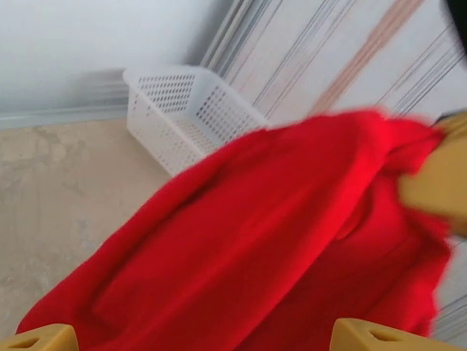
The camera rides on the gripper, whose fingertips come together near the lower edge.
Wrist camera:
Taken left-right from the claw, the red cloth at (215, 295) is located 0.6 cm to the right.
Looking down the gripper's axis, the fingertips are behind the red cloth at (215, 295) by 4.3 cm.
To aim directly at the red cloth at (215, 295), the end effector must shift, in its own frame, down.
